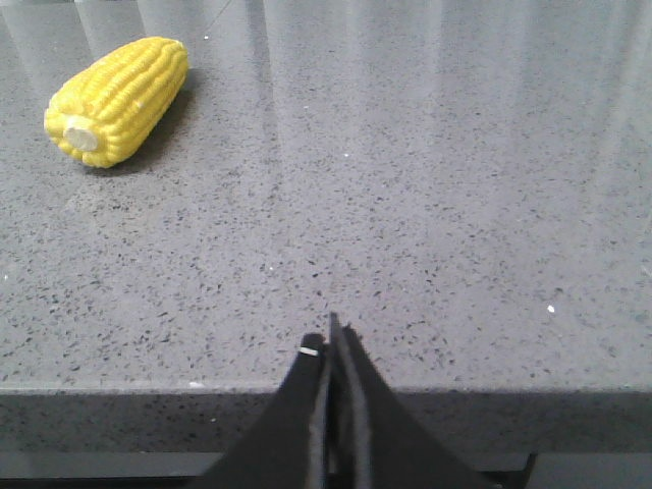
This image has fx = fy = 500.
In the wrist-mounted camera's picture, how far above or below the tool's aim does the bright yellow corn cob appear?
up by 4.2 cm
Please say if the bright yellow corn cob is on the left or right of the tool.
left
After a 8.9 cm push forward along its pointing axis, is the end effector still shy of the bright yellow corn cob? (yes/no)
yes
